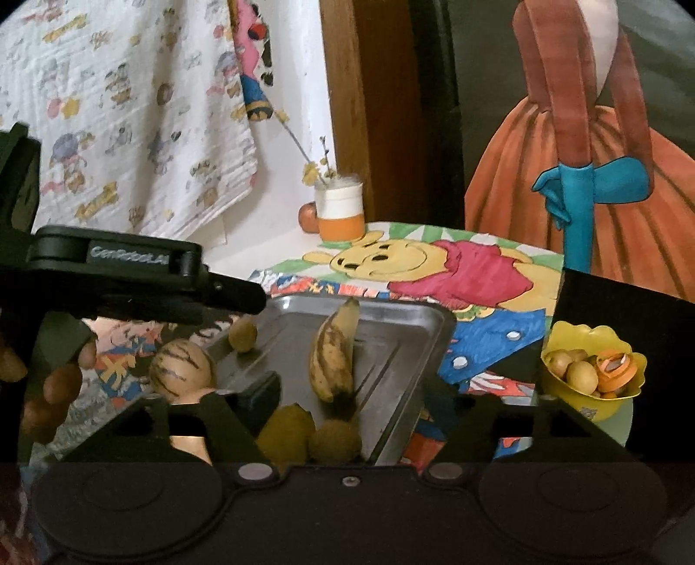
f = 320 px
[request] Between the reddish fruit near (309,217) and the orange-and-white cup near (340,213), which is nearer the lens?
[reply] the orange-and-white cup
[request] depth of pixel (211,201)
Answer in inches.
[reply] about 18.3in
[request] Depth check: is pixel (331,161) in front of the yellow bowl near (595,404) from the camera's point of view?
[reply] no
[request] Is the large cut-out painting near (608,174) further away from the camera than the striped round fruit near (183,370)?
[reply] yes
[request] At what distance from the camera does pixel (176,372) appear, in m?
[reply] about 0.196m
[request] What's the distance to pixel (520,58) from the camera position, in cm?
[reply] about 44.1cm
